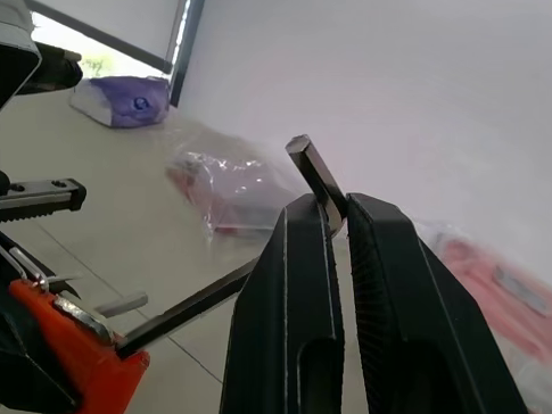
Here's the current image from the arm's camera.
estimated depth of the point at 286,73 (millimetres): 797
depth order the point at 446,279 vs the point at 95,81 - farther: point at 95,81
depth gap the point at 242,190 vs the point at 103,408 (millimetres): 445
viewer distance to the point at 202,152 (millimetres): 668
